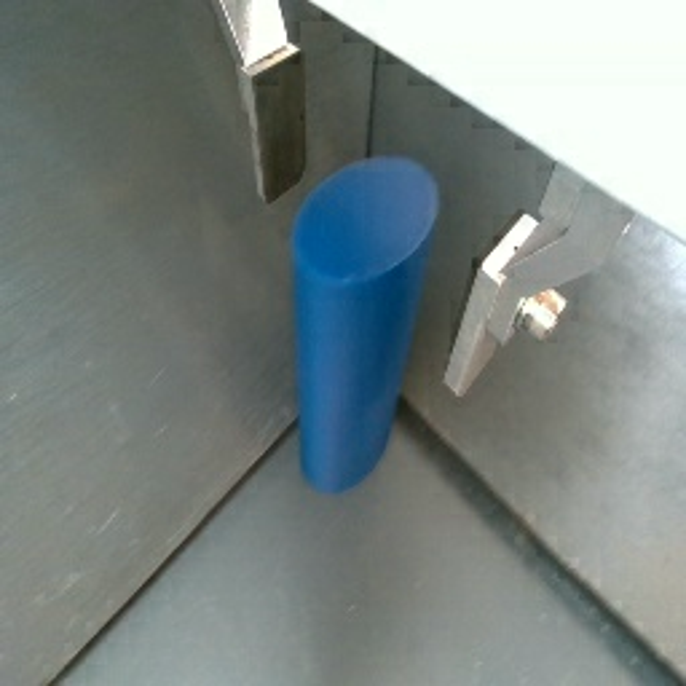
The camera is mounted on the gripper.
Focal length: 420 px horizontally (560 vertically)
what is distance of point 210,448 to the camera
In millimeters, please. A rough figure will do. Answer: The camera sees point 210,448 at a depth of 175mm.
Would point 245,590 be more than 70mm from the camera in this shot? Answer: Yes.
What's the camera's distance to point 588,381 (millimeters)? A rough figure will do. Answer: The depth at point 588,381 is 168mm.
